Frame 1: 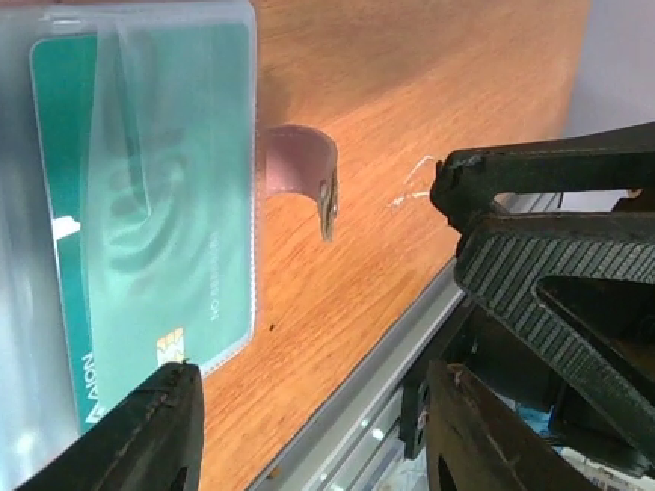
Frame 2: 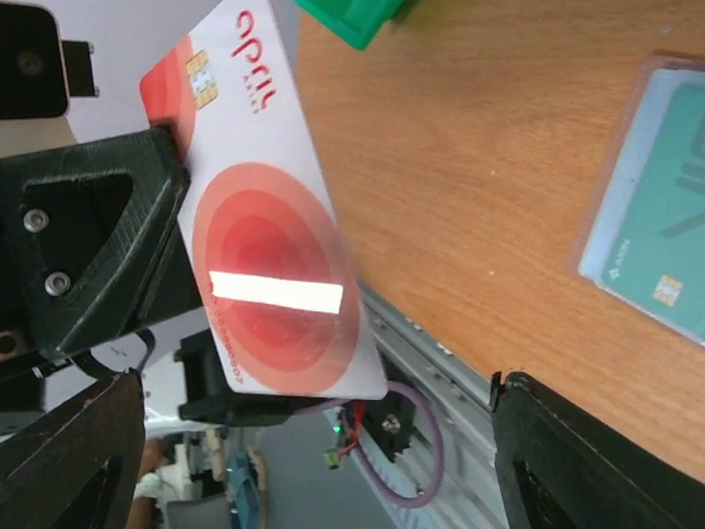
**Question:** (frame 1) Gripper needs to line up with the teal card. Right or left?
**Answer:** left

